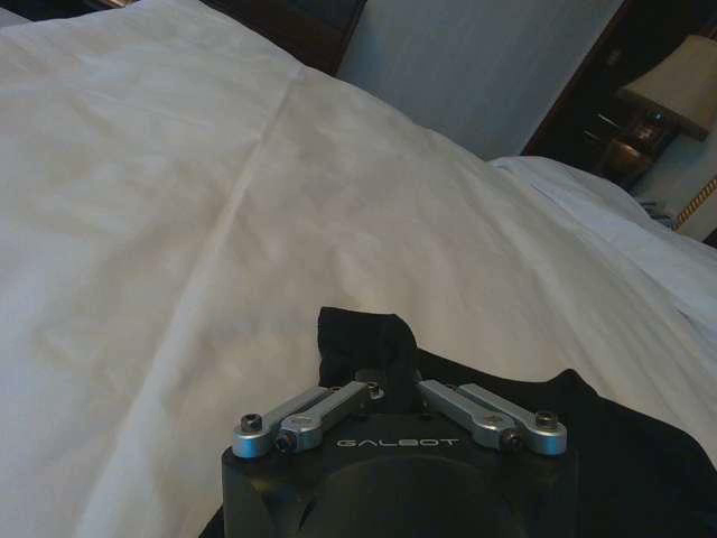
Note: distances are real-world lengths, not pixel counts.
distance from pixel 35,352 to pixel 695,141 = 2630 mm
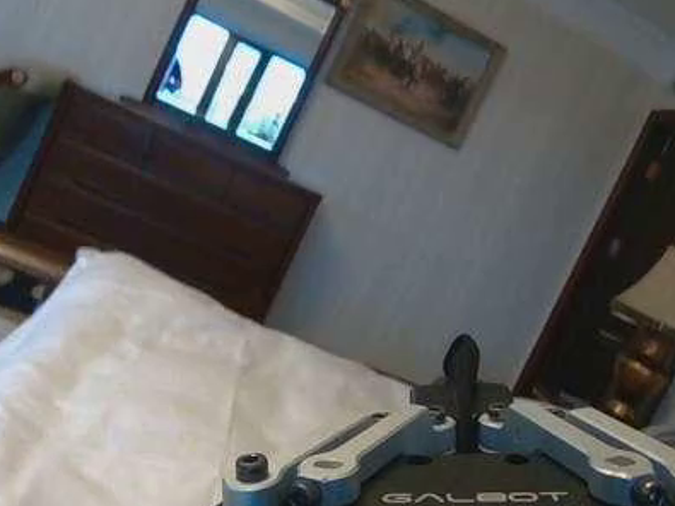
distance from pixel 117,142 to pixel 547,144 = 2232 mm
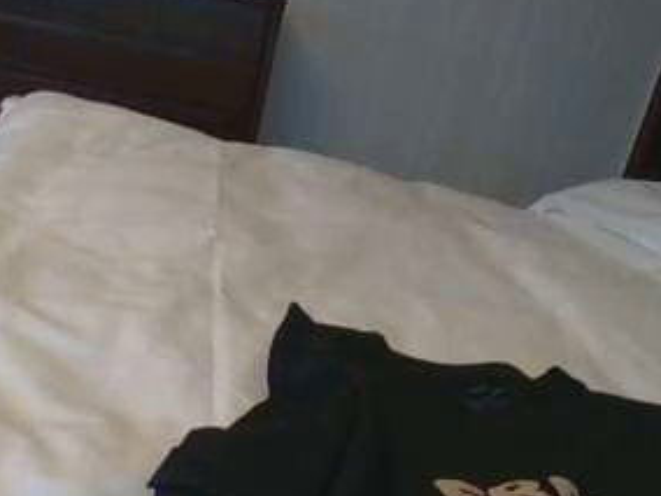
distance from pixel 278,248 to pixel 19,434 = 525 mm
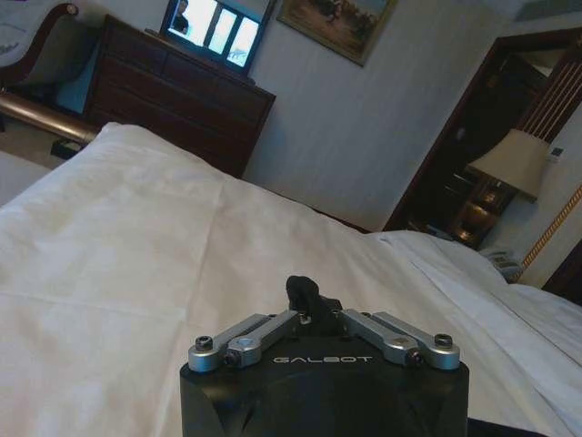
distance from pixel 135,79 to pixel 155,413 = 2472 mm
